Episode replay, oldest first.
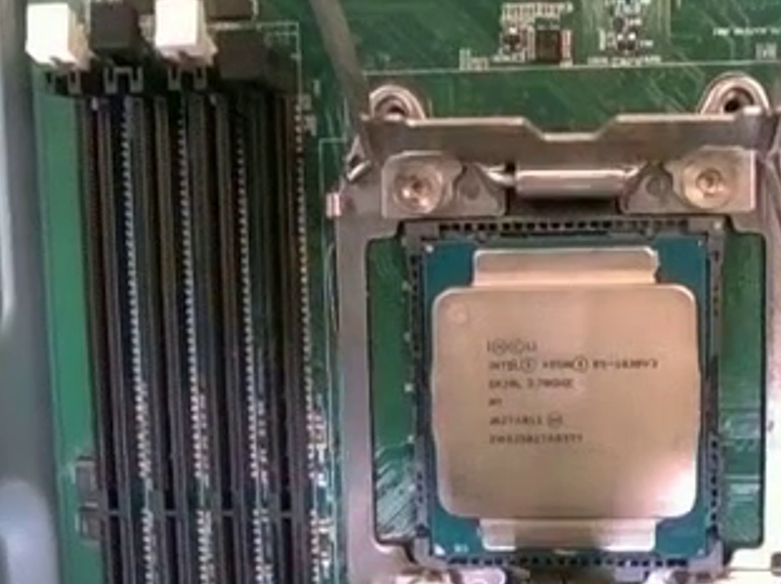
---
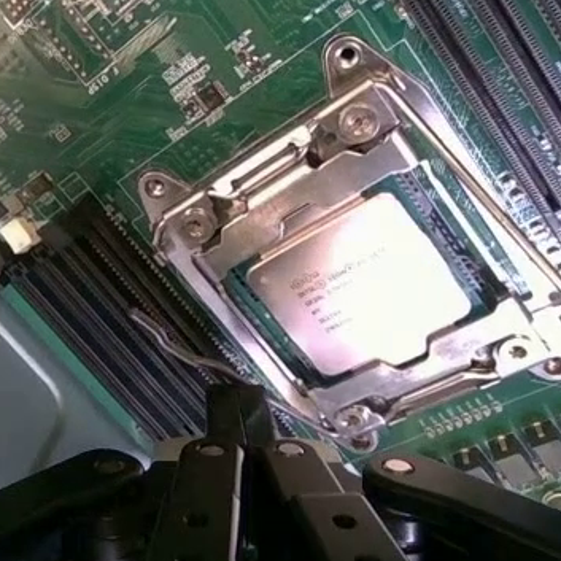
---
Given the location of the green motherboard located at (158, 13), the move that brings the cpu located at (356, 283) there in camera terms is 1.9 in left, 2.5 in up and 0.3 in back.
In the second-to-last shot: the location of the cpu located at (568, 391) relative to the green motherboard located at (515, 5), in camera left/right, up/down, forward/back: 0.3 in right, 2.5 in down and 0.1 in back
